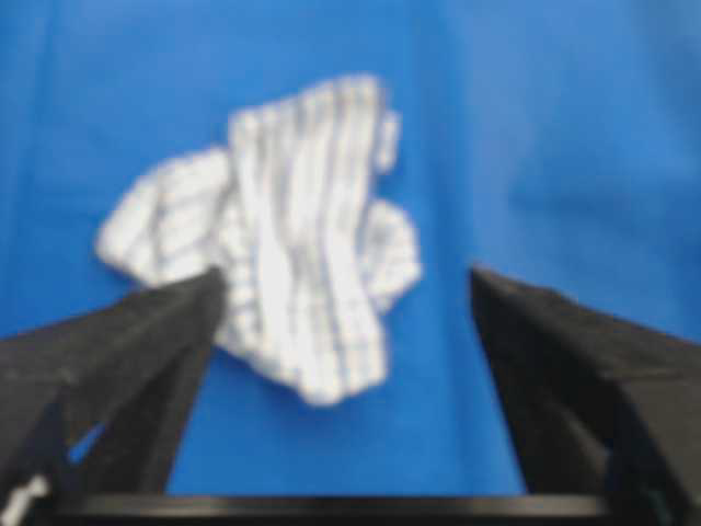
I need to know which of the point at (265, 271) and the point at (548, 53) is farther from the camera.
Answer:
point at (548, 53)
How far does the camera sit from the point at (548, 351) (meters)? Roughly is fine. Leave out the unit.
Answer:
0.11
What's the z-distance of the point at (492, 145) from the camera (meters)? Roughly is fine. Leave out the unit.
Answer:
0.53
